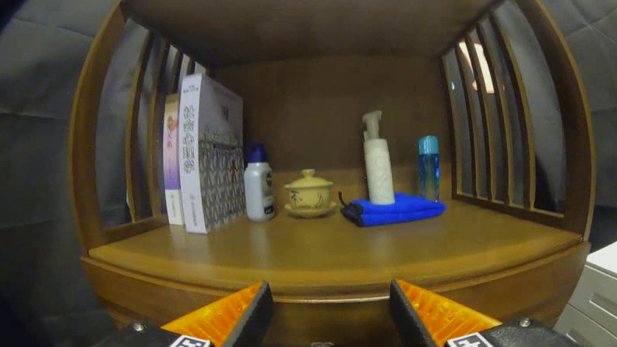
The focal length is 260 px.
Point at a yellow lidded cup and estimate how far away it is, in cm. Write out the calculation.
Pixel: (309, 192)
Edge pixels: (286, 189), (329, 189)
Apparent size = 329 - 286 = 43 px
Real size ~ 6.7 cm
Depth = focal length * real size / apparent size = 260 * 6.7 / 43 = 40.5 cm
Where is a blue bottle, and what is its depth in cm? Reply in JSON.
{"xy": [428, 167], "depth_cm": 41.4}
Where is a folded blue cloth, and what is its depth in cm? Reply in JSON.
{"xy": [396, 210], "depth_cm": 34.0}
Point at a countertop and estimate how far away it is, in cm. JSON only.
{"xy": [330, 249], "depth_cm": 25.0}
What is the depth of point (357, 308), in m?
0.148
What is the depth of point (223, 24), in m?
0.320
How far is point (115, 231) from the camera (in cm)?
23.0
